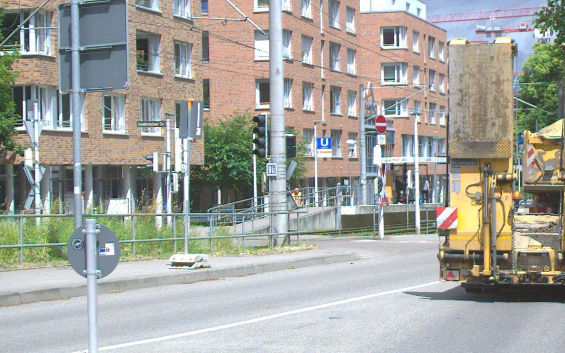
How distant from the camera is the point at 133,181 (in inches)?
2658

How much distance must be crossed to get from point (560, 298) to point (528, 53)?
382 cm

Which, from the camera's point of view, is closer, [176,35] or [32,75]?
[32,75]

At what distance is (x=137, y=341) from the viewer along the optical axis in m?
15.6

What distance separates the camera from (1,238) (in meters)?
26.7

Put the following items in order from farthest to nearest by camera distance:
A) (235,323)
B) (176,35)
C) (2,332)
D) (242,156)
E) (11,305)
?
(242,156) → (176,35) → (11,305) → (235,323) → (2,332)

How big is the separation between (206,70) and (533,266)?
180ft

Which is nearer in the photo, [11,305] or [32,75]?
[11,305]

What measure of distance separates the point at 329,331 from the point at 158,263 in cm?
1119

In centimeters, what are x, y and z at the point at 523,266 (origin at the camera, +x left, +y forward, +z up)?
(-316, 2052, -117)

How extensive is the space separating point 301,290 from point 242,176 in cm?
5492

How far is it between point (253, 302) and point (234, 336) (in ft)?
14.6

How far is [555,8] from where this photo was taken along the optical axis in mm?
48624

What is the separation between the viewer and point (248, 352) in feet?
48.3

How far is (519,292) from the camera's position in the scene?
76.1 ft

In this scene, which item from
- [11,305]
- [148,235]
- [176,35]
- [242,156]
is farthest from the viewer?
[242,156]

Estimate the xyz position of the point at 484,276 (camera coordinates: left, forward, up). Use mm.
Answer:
(-2658, 20584, -1311)

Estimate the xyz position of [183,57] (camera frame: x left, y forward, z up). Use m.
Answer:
(4.50, 71.29, 5.33)

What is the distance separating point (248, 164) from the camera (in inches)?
3039

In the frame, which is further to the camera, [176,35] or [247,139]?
[247,139]

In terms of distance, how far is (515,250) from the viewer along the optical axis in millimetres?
20433

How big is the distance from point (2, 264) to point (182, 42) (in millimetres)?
46333

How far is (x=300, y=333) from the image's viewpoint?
1666 cm
